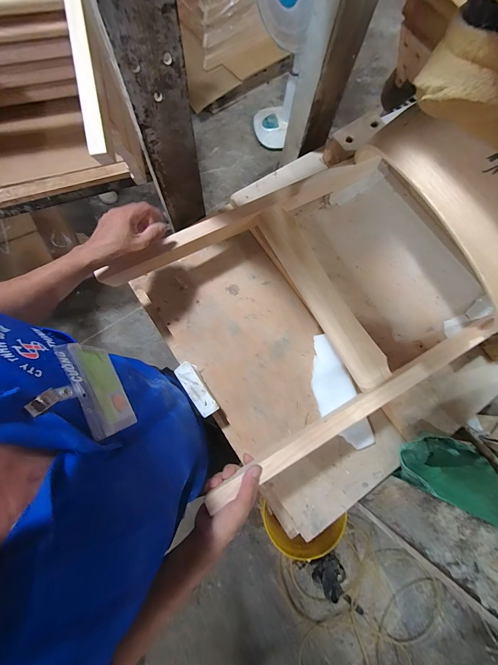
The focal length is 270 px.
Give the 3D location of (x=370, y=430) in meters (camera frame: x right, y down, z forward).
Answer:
(0.271, 0.217, 0.604)

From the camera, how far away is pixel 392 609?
1.267 metres

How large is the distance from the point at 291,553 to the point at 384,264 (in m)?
1.088

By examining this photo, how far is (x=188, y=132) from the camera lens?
0.508 metres

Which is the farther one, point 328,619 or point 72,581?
point 328,619

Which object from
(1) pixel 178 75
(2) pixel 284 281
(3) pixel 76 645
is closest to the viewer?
(3) pixel 76 645

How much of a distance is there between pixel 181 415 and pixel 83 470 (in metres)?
0.259

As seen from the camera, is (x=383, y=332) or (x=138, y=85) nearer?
(x=138, y=85)

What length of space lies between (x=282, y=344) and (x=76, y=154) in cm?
84.0

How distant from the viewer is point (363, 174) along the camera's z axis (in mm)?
692

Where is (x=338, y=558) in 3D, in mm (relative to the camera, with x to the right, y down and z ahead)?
(430, 1090, 1306)

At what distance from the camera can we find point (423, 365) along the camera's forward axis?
1.787 feet

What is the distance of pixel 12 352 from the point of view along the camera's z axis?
0.235 metres

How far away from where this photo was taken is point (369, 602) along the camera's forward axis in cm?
126.8

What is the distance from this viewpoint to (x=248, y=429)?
1.997 ft

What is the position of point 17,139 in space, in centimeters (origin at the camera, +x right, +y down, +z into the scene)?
(-68.4, -56.7, 79.9)

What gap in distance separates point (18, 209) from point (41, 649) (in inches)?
39.97

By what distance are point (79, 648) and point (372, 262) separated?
0.760 meters

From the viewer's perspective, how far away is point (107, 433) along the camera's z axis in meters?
0.264

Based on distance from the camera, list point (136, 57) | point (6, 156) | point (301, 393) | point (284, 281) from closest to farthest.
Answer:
point (136, 57)
point (301, 393)
point (284, 281)
point (6, 156)

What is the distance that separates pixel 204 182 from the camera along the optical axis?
1723 mm

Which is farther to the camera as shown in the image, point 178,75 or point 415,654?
point 415,654

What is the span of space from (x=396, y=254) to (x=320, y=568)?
57.44 inches
